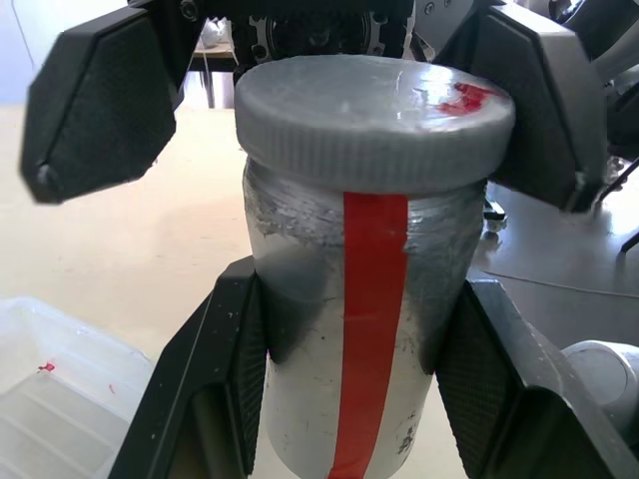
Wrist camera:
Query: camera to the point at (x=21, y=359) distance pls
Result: 20.3 cm
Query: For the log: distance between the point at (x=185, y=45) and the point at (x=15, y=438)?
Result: 19.1 cm
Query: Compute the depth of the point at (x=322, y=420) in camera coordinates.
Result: 8.2 cm
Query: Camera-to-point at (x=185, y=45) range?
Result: 9.0 cm
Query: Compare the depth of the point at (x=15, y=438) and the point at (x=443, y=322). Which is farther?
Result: The point at (x=15, y=438)
